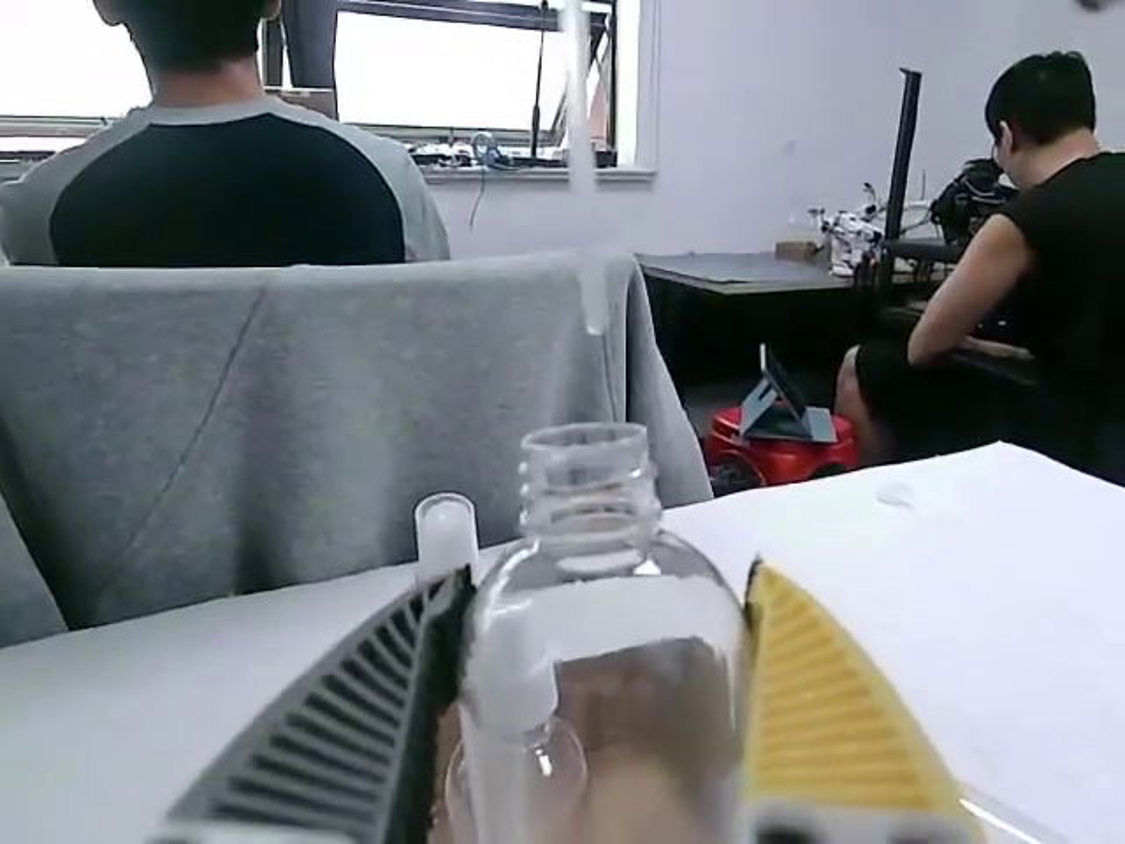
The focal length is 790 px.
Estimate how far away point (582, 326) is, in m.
0.56
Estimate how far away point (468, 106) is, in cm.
228.8
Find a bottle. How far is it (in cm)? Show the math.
Location: (607, 628)
Edge pixels: (468, 633), (746, 633)
Size in the image = 746 - 468 = 278 px
Physical size ≈ 3.9 cm
Depth = focal length × physical size / size in the image = 790 × 3.9 / 278 = 11.1 cm
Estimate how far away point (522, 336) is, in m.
0.53
